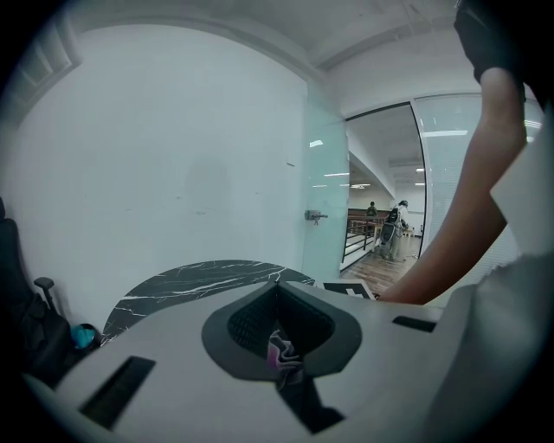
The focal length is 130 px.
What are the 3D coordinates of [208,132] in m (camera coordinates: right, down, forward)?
(-0.400, -0.511, 0.638)

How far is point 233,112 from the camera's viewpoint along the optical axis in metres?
0.699

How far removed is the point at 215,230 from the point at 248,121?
75.7 cm

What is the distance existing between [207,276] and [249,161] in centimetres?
72.0

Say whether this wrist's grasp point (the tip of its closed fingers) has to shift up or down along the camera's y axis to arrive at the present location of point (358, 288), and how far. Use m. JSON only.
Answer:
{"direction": "down", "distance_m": 0.027}

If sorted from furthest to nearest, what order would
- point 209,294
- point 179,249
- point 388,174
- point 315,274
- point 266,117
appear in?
point 388,174 > point 315,274 > point 266,117 > point 179,249 > point 209,294

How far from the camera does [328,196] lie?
51.74 inches

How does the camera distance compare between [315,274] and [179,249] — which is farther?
[315,274]

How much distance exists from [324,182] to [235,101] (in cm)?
104.6

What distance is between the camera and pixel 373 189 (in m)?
4.291

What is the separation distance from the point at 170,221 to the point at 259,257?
609 mm

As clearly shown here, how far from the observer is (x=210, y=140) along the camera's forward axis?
0.655 m

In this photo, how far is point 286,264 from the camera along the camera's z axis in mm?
1064

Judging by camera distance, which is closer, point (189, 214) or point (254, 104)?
point (189, 214)

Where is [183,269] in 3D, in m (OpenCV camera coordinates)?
(-0.468, 0.256, 0.560)

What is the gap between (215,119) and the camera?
646 millimetres

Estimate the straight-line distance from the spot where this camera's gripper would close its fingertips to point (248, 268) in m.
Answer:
0.612

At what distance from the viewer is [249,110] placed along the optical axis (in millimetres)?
757

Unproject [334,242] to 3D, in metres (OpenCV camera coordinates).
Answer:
(0.691, 0.279, 1.460)

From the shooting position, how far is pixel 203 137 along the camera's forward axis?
0.629 m

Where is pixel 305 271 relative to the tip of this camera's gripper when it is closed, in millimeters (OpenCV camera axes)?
(284, 457, 1102)

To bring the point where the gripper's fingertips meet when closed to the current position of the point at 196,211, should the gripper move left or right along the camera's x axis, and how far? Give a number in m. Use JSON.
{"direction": "left", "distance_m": 0.450}

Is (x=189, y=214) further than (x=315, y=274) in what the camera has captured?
No

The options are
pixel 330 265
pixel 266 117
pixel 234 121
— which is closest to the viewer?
pixel 234 121

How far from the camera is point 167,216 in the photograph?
0.569m

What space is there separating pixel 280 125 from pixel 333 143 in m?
0.736

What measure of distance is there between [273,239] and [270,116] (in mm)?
953
